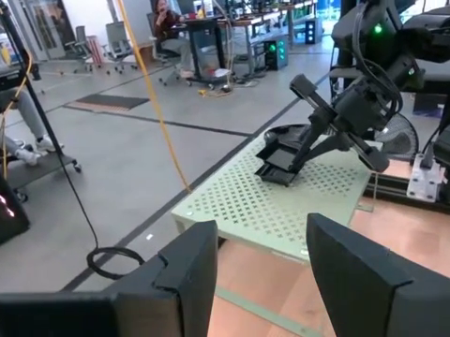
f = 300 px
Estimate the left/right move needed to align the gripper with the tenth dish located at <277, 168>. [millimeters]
63 mm to the right
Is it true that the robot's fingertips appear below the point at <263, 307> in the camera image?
no
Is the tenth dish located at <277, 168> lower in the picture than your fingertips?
no
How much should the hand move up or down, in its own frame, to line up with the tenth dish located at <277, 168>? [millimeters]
106 mm down
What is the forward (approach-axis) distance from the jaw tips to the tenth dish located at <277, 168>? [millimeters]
362 mm
